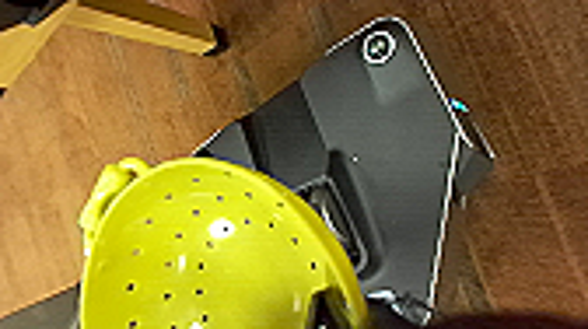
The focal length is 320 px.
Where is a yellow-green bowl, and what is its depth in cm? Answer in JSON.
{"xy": [211, 253], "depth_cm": 15.7}
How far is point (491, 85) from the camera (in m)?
0.704
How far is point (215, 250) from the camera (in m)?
0.157
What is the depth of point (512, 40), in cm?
67.6
